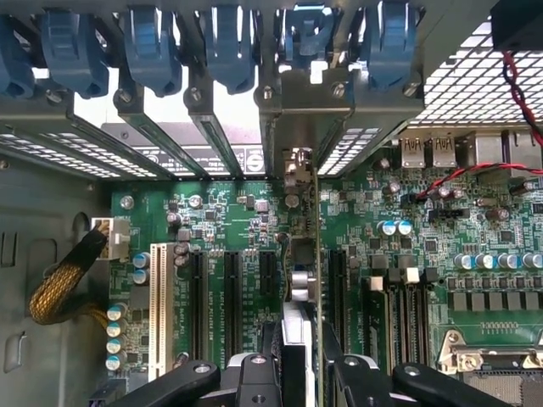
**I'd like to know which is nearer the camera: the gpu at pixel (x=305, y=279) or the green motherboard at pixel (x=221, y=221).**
the gpu

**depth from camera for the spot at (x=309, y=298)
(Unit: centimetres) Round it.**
14 cm

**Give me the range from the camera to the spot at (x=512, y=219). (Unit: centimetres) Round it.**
20 cm

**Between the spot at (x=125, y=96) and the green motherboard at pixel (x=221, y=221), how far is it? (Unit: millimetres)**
115 mm

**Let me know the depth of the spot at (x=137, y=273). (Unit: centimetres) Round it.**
19 cm

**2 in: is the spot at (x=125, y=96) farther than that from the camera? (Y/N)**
Y

